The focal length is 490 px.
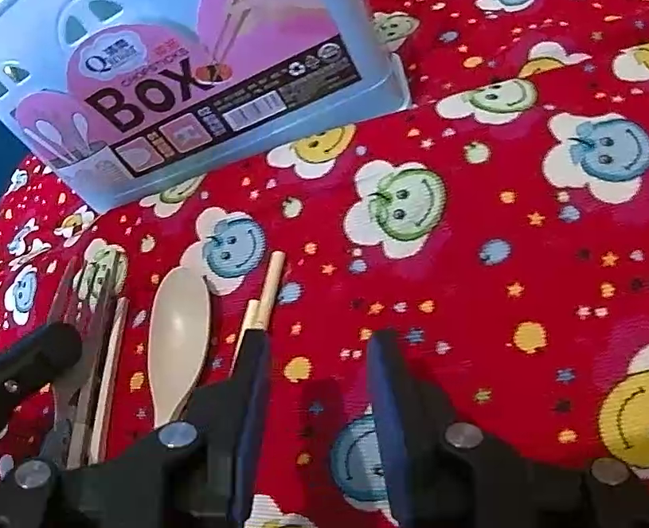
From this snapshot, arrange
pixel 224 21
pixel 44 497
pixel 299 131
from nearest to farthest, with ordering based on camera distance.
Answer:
pixel 44 497
pixel 224 21
pixel 299 131

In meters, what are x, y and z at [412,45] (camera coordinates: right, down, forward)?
(0.048, -0.115, 0.238)

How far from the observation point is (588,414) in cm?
10.7

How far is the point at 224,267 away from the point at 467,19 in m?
0.179

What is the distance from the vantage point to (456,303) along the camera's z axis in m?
0.143

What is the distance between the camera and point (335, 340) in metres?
0.157

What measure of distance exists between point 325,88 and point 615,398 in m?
0.160

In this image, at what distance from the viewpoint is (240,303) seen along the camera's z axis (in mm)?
184

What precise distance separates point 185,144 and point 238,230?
53mm

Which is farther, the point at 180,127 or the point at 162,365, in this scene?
the point at 180,127

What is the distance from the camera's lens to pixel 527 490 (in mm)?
66

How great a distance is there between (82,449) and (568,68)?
0.811 feet

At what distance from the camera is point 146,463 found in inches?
2.85

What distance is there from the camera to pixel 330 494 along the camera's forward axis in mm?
128

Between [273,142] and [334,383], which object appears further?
[273,142]

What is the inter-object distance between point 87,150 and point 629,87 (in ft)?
0.789

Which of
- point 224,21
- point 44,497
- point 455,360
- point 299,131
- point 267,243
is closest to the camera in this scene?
point 44,497

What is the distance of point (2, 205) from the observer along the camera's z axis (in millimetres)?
388

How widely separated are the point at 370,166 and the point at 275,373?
0.083 metres

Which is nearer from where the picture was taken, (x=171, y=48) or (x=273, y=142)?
(x=171, y=48)

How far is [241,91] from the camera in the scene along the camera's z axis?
19.4 centimetres

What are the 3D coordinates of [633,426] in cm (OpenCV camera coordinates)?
(7.6, 4.2, 9.9)

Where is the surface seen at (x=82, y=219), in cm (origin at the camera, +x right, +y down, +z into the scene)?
(-16.1, -2.7, 29.7)
